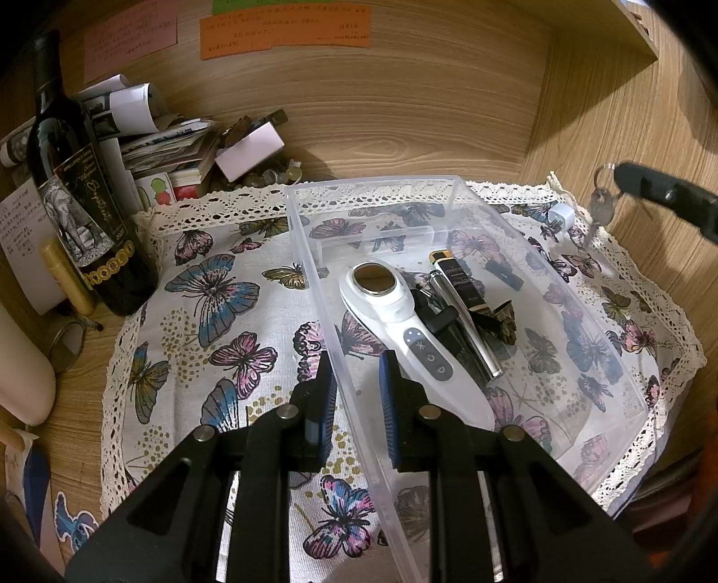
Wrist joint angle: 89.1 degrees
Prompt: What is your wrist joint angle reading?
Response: My wrist joint angle reads 89.1 degrees.

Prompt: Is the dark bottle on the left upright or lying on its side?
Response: The bottle is standing upright.

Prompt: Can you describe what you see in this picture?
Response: A clear plastic container holding a white handheld device and some slim items sits on a lace-edged butterfly cloth on a wooden desk, with a dark bottle and stacked papers behind it and black gripper jaws in front.

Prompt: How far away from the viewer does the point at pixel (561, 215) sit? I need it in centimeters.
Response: The distance between the lens and the point at pixel (561, 215) is 31.1cm.

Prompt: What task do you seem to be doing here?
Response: Handling items in a container

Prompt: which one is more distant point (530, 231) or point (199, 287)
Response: In this photo, of point (530, 231) and point (199, 287), the more distant one is point (530, 231).

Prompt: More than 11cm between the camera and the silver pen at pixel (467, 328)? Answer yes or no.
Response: Yes.

